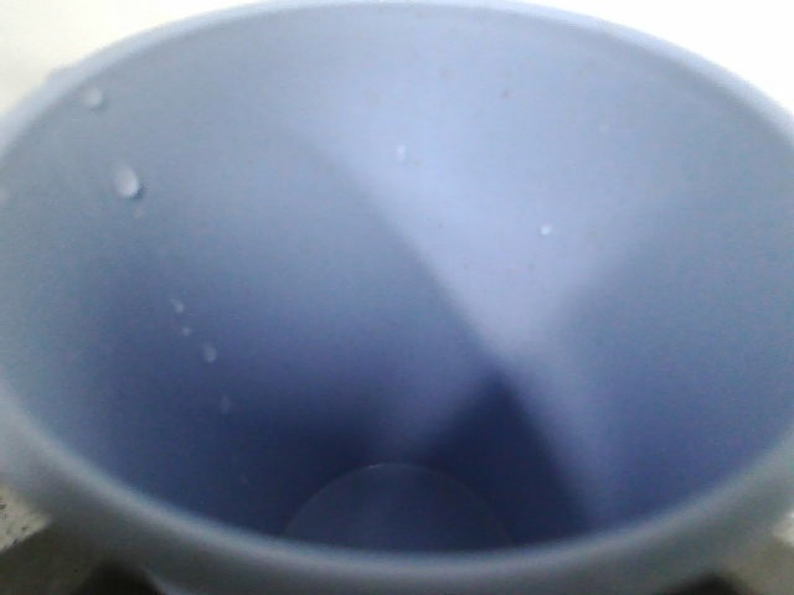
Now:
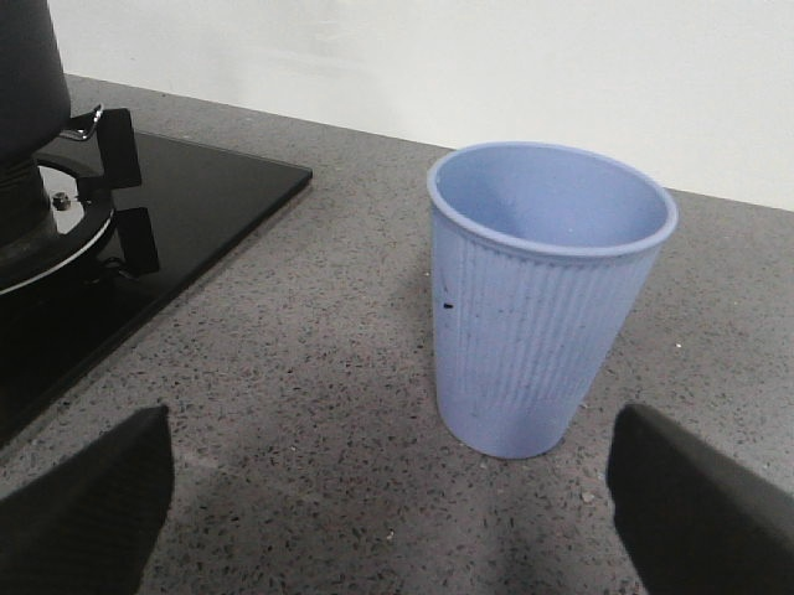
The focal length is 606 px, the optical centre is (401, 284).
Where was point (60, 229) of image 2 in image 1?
out of view
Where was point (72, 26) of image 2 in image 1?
out of view
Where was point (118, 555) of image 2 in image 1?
on the gripper
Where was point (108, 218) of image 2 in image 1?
out of view
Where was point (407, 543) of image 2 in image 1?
out of view
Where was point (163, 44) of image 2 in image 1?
out of view
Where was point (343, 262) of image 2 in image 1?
hidden
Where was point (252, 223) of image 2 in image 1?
hidden
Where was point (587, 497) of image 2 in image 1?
out of view
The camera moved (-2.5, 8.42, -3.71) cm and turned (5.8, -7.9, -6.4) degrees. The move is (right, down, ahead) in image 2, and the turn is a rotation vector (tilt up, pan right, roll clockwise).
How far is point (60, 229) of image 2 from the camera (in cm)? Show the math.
In image 1: out of view, so can't triangulate
Depth by eye ≈ 34.5 cm
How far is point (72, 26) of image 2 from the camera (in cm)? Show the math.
In image 1: out of view, so can't triangulate
Depth by eye ≈ 56.3 cm
